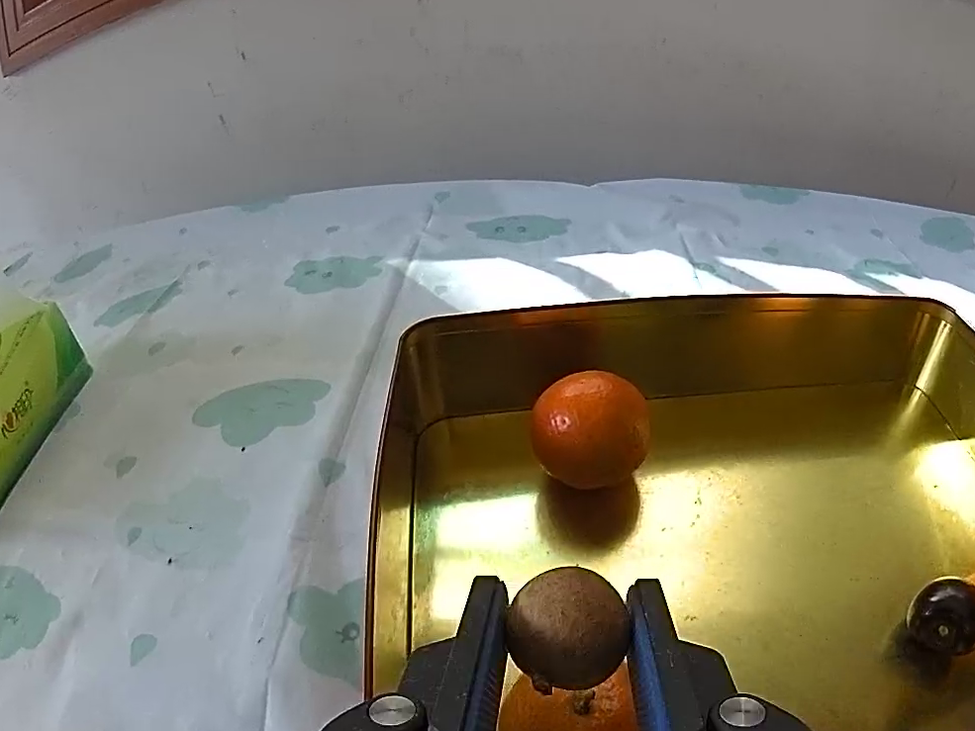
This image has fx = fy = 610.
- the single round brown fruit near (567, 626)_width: 2.4 cm.
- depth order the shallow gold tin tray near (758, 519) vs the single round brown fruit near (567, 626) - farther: The shallow gold tin tray.
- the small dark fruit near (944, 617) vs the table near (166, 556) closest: The small dark fruit.
